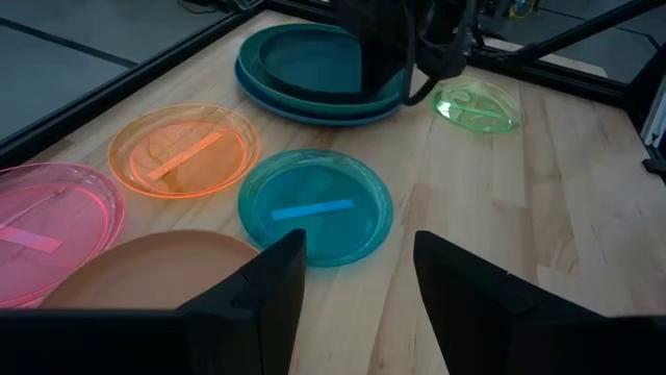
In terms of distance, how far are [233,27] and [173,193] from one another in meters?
0.415

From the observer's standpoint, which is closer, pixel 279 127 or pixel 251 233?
pixel 251 233

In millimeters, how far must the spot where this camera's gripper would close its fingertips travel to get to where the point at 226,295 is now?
55

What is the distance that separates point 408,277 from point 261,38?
16.28 inches

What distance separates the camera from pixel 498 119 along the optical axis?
0.529 metres

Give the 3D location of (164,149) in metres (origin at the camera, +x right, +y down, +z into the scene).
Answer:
(-0.195, -0.047, 0.383)

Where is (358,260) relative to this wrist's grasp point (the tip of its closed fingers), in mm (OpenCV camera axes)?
(12, 47, 210)

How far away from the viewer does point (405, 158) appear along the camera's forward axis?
0.431 meters

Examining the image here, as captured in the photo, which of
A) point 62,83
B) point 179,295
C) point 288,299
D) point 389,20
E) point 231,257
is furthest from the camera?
point 62,83

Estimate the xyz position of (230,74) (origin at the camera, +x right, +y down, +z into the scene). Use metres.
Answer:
(-0.160, -0.178, 0.512)

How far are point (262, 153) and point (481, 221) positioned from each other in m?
0.263

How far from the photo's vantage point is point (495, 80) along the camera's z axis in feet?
2.050

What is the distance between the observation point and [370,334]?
10.76 inches

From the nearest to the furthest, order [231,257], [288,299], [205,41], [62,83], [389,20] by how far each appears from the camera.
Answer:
[288,299], [231,257], [389,20], [205,41], [62,83]

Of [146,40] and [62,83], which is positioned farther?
[146,40]

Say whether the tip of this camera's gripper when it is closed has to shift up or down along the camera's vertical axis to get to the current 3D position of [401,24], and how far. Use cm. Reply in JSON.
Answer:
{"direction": "up", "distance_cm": 18.6}

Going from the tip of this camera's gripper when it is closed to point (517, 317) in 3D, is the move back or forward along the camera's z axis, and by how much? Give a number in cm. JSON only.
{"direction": "back", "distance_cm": 5.3}

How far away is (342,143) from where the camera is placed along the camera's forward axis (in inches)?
17.13

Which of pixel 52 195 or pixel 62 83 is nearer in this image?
pixel 52 195

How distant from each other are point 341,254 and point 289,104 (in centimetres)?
21.3

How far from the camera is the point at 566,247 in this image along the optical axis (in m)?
0.366

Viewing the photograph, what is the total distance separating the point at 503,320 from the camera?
60mm

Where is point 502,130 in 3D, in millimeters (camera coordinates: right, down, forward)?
(253, -91, 508)

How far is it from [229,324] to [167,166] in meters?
0.363

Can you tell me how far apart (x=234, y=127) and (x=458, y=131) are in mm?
315

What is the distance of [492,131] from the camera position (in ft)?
1.647

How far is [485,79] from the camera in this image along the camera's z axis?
0.622 m
